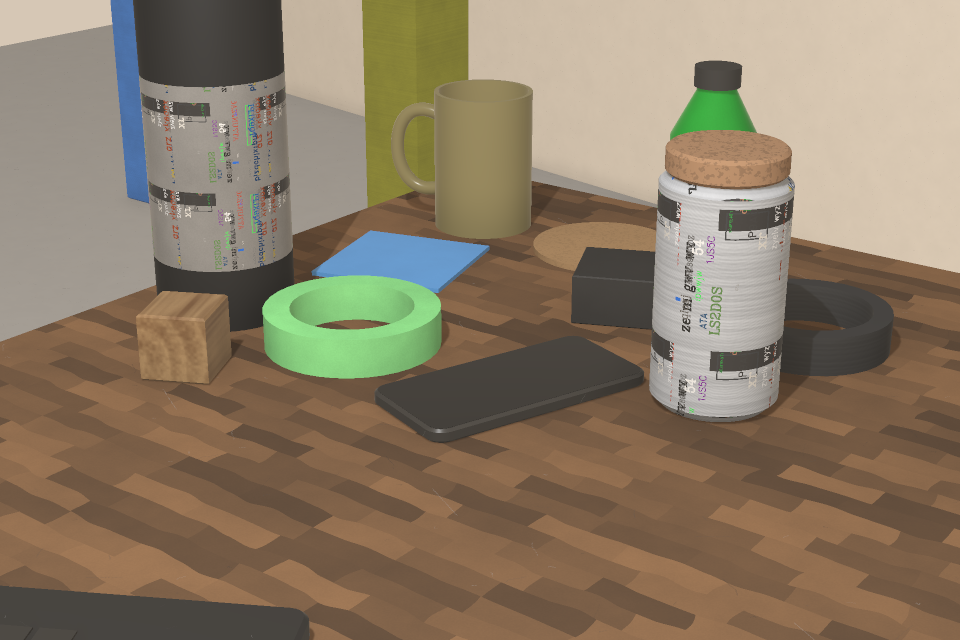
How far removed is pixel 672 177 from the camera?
2.662ft

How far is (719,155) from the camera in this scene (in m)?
0.794

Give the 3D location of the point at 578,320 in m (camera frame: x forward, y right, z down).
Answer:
(0.972, 0.062, 0.000)

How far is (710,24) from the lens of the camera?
382.9 centimetres

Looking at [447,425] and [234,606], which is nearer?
[234,606]

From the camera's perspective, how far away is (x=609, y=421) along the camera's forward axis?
841 mm

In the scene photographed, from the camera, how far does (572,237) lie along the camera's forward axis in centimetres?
111.9

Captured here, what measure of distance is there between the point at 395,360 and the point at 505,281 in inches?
6.61

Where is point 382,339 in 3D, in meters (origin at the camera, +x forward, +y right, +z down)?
(0.890, -0.056, 0.011)

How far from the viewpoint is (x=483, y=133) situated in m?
1.098

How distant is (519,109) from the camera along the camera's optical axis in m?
1.103

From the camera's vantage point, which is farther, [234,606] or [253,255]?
[253,255]

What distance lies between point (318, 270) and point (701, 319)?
1.093 ft

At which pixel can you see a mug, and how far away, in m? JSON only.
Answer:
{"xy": [476, 157], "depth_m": 1.105}

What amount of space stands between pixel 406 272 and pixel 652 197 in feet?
10.261

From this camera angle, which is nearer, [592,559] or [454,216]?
[592,559]

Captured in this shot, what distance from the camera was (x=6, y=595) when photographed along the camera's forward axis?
654mm

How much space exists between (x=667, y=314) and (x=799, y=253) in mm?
302
